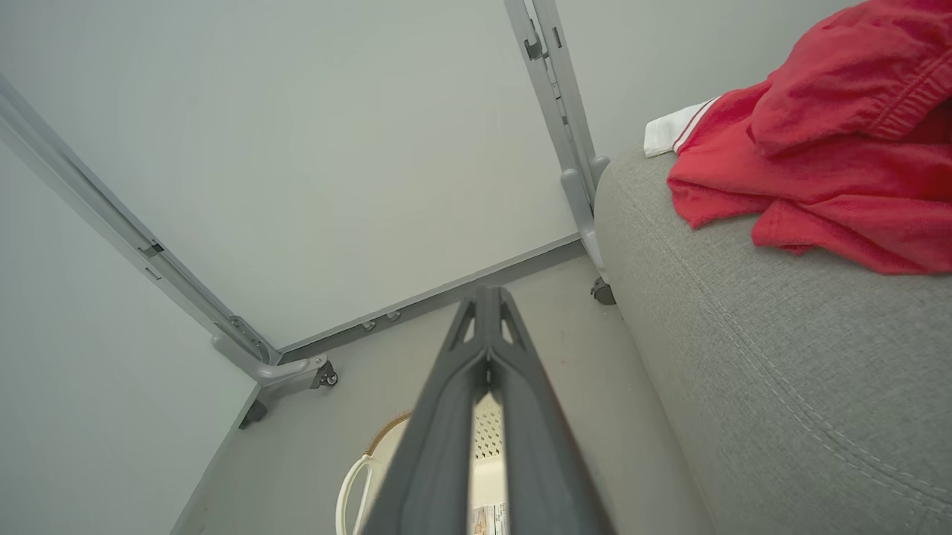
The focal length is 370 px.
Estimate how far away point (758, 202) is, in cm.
27.3
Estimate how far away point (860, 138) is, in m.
0.201
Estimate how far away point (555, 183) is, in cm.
81.3
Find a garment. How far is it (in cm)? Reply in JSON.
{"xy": [791, 154], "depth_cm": 23.5}
